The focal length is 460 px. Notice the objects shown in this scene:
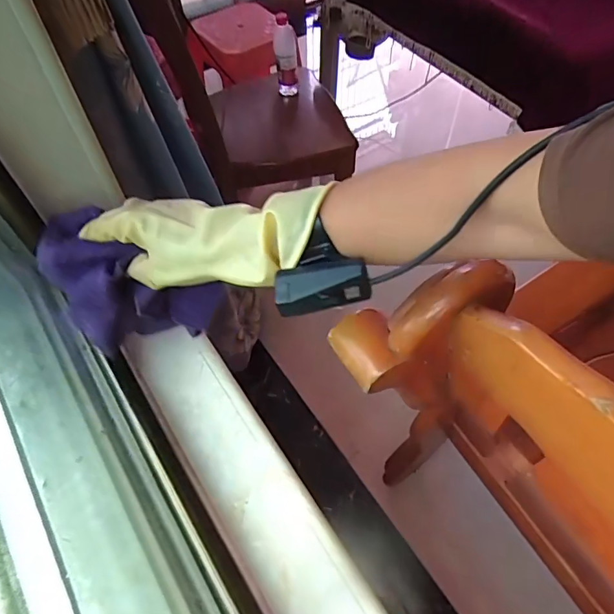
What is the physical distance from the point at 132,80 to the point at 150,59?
53 mm

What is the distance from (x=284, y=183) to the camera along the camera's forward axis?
1.376 metres

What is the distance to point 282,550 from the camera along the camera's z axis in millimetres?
416

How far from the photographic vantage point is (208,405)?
0.494 m

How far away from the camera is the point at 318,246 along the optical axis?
350mm

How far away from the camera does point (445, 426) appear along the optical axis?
102.2cm

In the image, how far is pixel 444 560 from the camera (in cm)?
137.5

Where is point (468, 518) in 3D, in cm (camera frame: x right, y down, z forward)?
(48.7, 63.5, 138.0)

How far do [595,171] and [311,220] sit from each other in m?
0.187

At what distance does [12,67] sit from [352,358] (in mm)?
402

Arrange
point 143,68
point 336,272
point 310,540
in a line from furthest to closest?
point 143,68 → point 310,540 → point 336,272

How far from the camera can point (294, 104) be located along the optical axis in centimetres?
149.2

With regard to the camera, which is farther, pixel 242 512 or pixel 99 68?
pixel 99 68

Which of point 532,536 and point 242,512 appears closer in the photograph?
point 242,512

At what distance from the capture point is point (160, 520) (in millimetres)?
390

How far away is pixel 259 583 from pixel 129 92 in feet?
2.150

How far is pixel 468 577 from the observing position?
4.415 feet

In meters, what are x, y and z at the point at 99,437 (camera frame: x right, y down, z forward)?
(-0.181, 0.114, 0.422)

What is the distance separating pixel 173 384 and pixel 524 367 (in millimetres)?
346

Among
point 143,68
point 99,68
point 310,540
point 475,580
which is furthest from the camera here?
point 475,580

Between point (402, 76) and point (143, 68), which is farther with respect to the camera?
point (402, 76)

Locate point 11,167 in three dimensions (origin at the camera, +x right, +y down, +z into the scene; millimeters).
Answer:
(-283, -134, 463)

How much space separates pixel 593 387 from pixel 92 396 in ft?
1.372
